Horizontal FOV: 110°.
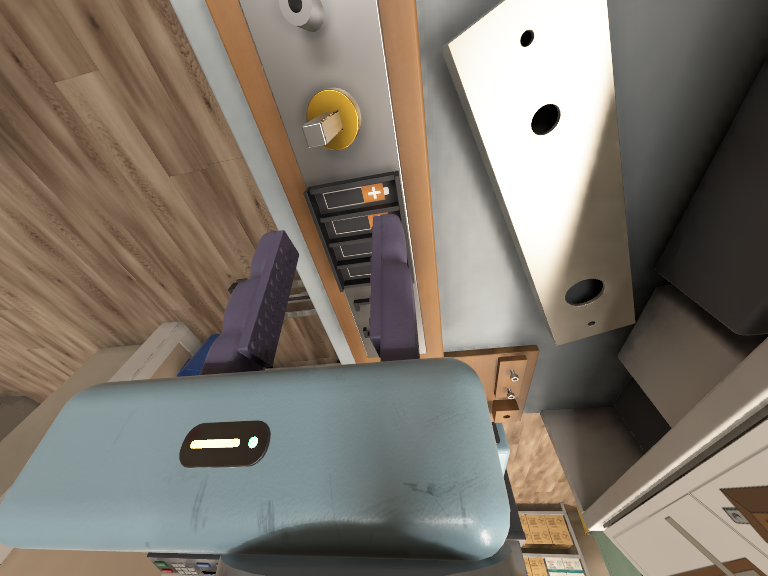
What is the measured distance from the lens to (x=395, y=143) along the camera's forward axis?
0.488ft

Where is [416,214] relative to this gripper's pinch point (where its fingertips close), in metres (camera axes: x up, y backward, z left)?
(0.024, -0.061, -0.025)

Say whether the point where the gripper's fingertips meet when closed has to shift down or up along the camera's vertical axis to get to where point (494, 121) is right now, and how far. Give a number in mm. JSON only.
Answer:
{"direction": "up", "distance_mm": 70}

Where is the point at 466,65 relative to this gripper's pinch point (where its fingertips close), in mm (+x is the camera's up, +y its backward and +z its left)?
(89, -22, -46)

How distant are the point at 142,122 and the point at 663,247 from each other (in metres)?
1.416

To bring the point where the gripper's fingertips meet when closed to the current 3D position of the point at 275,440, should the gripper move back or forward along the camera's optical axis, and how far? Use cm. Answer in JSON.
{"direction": "back", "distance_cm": 6.4}

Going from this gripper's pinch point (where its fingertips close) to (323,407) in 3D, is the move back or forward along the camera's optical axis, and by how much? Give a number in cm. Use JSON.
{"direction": "back", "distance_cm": 6.1}

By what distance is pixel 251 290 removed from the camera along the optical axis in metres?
0.096

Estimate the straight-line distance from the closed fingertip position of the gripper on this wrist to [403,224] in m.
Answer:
0.055

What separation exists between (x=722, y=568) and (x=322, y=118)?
14.54 inches

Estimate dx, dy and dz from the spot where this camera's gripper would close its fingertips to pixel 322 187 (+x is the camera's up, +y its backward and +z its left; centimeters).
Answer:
(3.4, -4.2, 3.2)

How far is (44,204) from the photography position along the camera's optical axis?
3.817 feet

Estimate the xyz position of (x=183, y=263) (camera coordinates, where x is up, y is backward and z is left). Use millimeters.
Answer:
(121, -1332, 991)

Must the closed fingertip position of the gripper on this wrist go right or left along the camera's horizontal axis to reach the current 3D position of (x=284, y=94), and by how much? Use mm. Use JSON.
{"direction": "left", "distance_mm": 47}

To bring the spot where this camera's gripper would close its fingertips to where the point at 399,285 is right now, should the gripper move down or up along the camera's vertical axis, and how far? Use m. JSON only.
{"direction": "down", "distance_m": 0.024}

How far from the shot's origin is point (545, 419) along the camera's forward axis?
15.49 inches

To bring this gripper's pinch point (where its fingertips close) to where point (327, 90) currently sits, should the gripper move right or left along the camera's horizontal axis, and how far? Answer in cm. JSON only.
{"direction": "left", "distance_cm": 2.2}

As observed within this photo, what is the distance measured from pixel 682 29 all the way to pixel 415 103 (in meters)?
0.153

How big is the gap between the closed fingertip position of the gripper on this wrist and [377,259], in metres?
0.026

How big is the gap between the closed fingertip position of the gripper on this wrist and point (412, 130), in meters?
0.071
